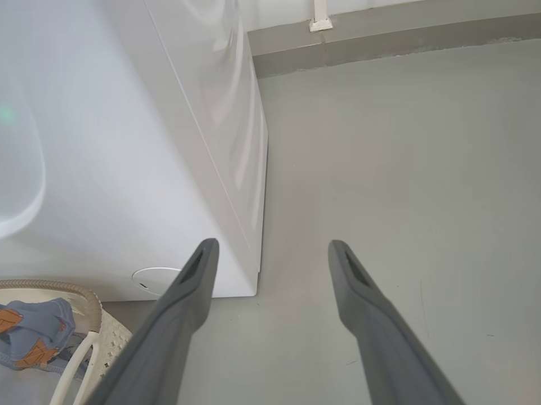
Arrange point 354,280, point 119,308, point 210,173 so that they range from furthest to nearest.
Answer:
point 119,308
point 210,173
point 354,280

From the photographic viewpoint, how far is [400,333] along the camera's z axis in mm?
64

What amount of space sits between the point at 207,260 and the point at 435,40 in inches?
38.21

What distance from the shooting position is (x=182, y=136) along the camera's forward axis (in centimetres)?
21.3

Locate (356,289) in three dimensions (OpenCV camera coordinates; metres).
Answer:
(0.024, 0.024, 0.078)

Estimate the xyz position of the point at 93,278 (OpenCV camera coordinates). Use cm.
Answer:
(-24.2, 10.5, 37.2)

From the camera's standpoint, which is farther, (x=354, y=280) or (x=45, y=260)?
(x=45, y=260)

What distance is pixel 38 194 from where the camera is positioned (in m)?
0.245

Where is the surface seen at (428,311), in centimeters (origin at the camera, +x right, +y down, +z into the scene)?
(20.4, 14.2, 36.2)

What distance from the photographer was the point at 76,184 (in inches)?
9.01

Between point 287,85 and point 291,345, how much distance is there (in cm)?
70.6

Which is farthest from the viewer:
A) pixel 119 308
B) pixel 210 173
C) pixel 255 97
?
pixel 255 97

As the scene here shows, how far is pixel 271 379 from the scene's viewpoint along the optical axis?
346mm

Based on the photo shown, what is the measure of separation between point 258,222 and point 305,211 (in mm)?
99

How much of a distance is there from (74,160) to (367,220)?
414mm

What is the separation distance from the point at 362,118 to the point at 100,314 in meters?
0.625

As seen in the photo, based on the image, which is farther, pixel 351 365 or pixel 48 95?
pixel 351 365

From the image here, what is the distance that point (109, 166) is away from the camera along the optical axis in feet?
0.695

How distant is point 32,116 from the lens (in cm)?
17.9

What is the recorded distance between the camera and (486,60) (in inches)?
28.01

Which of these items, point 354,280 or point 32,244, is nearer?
point 354,280

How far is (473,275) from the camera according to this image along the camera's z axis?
0.379 meters

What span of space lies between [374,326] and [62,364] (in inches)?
14.67
